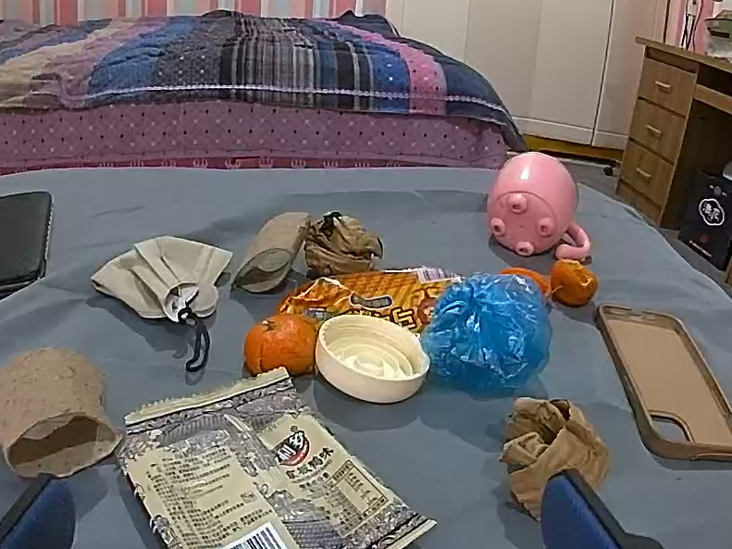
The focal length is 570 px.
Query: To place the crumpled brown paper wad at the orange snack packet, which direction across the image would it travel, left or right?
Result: Left
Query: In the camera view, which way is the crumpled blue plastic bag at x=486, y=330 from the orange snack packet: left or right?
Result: Right
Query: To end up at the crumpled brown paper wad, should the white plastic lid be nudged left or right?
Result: Right
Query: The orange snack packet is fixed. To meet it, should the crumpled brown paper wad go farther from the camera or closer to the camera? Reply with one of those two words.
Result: Farther
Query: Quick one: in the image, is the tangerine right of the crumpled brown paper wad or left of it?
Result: Left
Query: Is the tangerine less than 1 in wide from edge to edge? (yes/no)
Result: No
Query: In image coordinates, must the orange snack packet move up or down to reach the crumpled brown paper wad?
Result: Down
